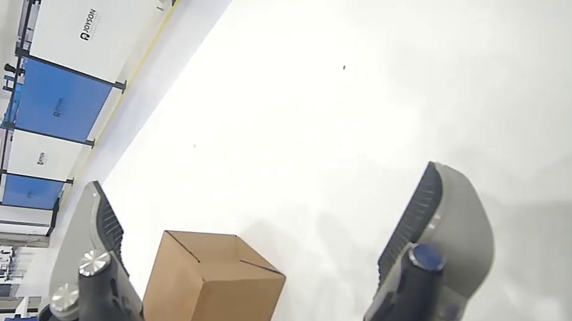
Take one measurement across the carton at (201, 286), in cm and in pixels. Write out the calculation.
True span ~ 11.2 cm
Endpoints: (151, 269), (273, 311)
Span in pixels = sqrt((273 - 151)**2 + (311 - 269)**2) = 129 px
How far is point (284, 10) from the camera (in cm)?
34.4
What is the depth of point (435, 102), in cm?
19.4
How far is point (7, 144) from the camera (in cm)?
427.5
